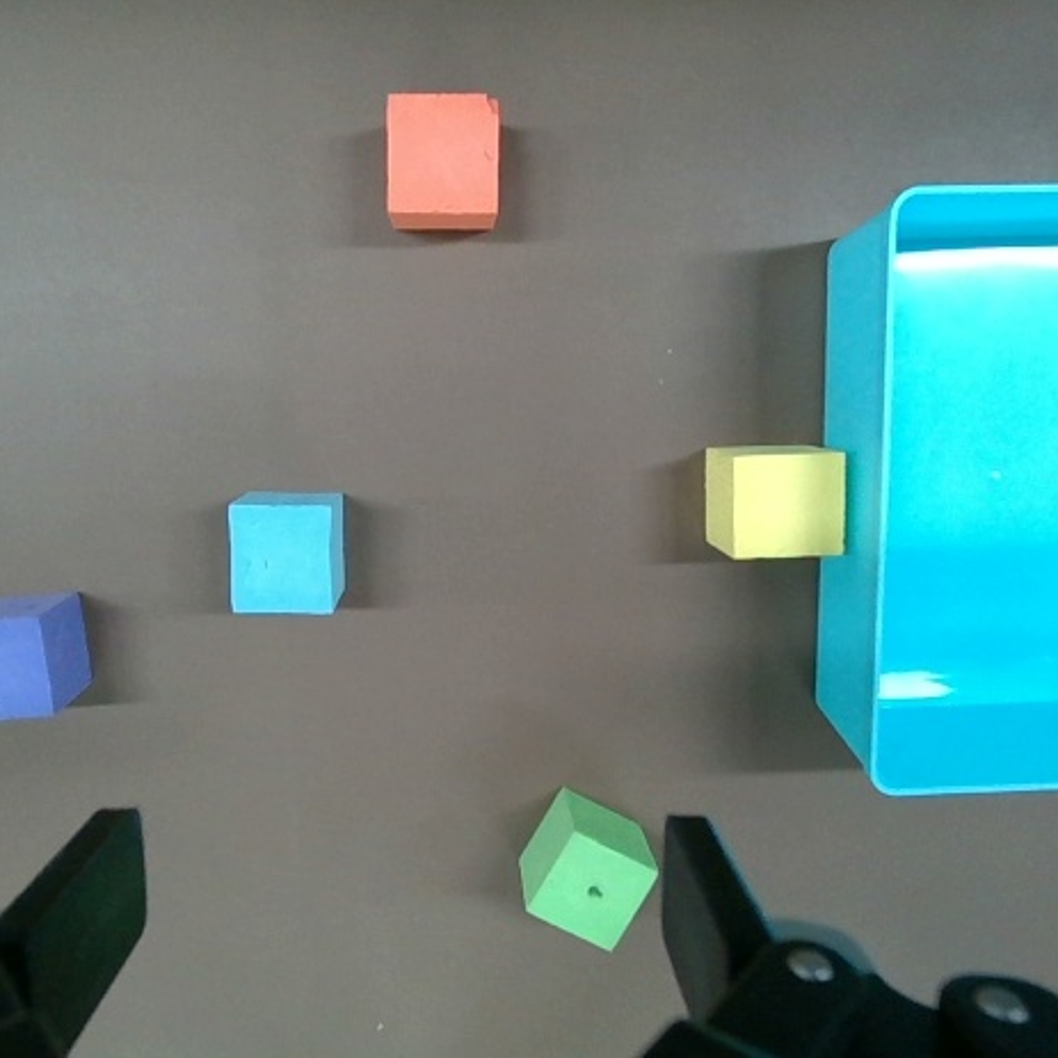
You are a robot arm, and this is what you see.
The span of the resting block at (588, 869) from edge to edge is 7.8 cm.
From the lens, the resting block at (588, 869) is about 53.0 cm away.
